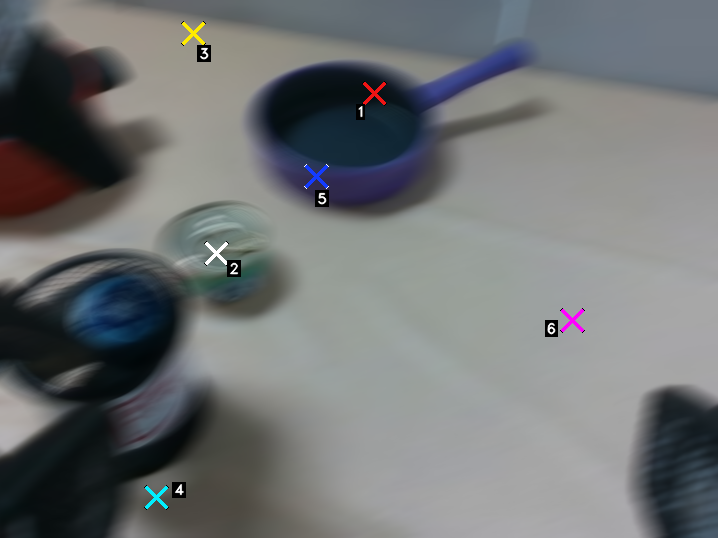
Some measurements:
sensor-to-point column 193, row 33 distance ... 81.0 centimeters
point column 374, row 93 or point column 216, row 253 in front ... Point column 216, row 253
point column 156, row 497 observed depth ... 36.8 centimeters
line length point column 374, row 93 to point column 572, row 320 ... 36.2 centimeters
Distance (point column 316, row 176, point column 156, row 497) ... 30.8 centimeters
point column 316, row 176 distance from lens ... 54.8 centimeters
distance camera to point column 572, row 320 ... 47.9 centimeters
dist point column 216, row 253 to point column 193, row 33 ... 48.9 centimeters
